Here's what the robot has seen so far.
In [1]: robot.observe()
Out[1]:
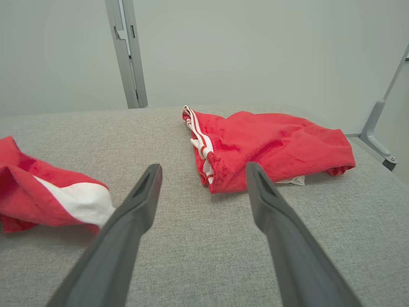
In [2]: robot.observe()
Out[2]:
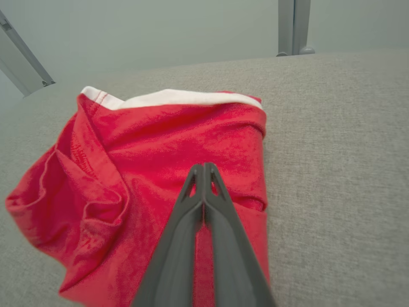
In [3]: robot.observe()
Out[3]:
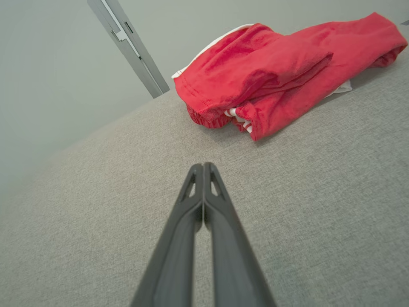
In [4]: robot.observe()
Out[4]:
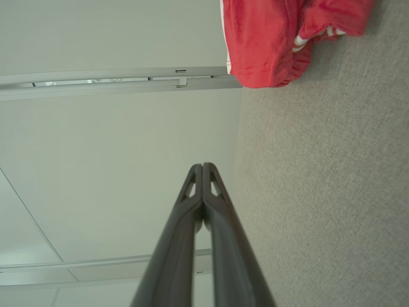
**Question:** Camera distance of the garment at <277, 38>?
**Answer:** around 154 millimetres

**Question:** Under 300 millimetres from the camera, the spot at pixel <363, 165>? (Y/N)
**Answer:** Y

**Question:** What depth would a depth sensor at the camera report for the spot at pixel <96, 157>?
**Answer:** around 838 millimetres

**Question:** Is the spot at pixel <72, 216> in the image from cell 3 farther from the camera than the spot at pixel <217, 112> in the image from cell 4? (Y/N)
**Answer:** N

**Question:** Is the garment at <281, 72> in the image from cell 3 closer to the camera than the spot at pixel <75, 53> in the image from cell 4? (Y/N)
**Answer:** Y

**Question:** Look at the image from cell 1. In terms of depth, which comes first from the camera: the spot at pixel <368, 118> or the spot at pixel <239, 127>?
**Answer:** the spot at pixel <239, 127>

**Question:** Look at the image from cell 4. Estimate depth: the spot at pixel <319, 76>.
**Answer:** around 186 millimetres

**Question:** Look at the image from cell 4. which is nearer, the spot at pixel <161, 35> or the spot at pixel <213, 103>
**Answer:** the spot at pixel <161, 35>

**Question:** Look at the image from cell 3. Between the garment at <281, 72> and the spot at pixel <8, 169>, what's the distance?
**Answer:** around 1126 millimetres

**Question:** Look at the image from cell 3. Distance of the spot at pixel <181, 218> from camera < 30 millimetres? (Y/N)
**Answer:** N

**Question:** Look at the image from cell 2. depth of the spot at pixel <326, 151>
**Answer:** around 164 millimetres

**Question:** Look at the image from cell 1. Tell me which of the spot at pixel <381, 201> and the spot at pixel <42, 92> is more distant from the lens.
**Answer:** the spot at pixel <42, 92>

